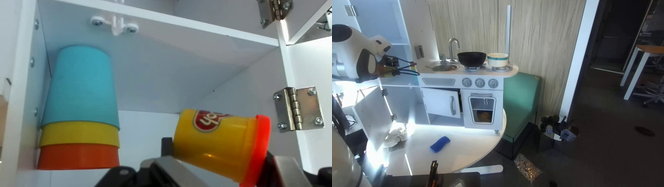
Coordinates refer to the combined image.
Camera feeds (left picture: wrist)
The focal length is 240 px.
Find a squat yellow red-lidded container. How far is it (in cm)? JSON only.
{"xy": [217, 142], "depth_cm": 14.4}
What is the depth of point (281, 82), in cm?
25.9
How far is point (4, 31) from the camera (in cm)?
15.4
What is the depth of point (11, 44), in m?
0.154
